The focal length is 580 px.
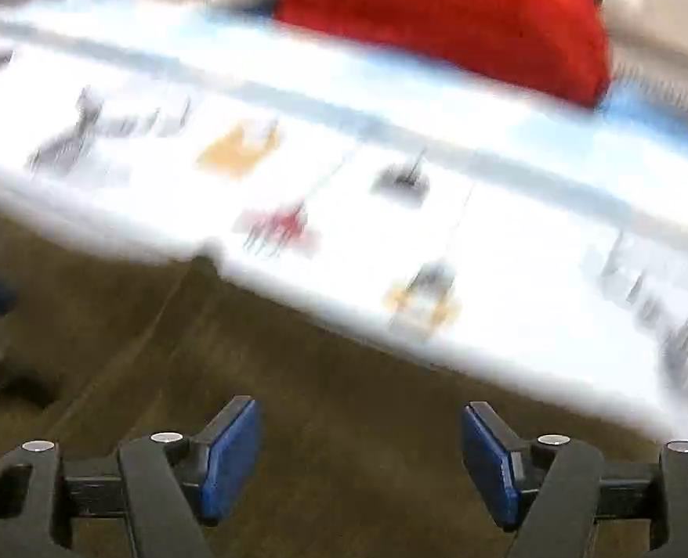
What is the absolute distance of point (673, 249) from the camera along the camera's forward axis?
0.593 metres

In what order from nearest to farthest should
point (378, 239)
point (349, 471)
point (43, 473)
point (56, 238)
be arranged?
point (43, 473) → point (349, 471) → point (56, 238) → point (378, 239)

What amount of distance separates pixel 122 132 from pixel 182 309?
331 mm

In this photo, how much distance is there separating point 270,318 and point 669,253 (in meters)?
0.481

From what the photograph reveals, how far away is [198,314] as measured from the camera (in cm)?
32.7

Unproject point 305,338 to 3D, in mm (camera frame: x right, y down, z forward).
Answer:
(-21, 33, 323)

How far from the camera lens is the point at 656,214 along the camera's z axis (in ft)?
2.108

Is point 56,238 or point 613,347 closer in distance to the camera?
point 56,238

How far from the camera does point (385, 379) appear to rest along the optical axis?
31.8 cm

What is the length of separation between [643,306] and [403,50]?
60.0 cm

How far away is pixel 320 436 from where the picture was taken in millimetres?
292

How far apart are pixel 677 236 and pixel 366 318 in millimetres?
435

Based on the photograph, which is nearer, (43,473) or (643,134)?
(43,473)

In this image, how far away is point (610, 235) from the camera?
0.586 m

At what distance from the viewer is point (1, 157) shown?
0.499 metres

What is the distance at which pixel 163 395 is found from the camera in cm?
30.0

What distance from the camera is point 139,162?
0.531 meters

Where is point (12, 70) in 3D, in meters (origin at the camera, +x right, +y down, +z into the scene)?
(-0.453, -0.283, 0.672)

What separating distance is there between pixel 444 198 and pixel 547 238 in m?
0.110

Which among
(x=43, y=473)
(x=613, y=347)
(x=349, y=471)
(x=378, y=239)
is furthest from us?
(x=378, y=239)

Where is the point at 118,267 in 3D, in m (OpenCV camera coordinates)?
(-0.137, -0.007, 0.340)

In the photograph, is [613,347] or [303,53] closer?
[613,347]

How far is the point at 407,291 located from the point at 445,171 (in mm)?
226
